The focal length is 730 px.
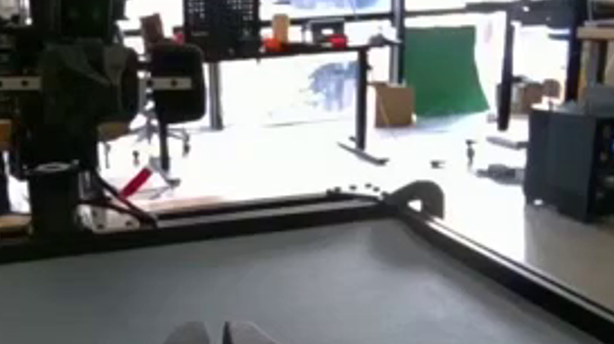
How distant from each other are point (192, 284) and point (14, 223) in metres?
0.274

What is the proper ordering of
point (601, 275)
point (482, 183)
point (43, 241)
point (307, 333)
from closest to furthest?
point (307, 333)
point (43, 241)
point (601, 275)
point (482, 183)

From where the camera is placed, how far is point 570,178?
392.4cm

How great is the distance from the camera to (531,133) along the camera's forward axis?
13.419 ft

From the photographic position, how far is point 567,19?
13.090 feet

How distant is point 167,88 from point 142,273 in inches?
6.94

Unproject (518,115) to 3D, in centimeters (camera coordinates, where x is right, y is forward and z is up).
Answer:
(128.7, 503.2, 33.6)

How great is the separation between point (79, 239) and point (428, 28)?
431.1cm

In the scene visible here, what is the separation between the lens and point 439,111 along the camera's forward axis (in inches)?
194.83

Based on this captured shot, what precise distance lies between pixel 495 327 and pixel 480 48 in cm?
465.8

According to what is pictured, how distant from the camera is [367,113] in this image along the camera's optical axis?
4.712 m

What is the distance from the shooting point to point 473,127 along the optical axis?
494.3 centimetres

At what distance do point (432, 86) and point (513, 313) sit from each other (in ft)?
14.437

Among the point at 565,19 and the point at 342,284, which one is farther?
the point at 565,19

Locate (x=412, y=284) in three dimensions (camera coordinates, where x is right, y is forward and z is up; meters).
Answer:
(0.086, 0.648, -0.096)

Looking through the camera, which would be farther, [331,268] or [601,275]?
[601,275]

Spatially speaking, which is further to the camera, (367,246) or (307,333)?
(367,246)

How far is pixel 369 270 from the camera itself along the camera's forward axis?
2.242 ft

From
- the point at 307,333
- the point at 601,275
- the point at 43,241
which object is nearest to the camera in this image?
the point at 307,333

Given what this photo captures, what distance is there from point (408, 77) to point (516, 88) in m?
0.680

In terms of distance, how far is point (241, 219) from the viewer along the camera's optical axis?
81.0 cm

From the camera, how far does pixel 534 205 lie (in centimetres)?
406.7

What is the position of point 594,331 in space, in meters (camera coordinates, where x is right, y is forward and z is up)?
(0.200, 0.564, -0.115)
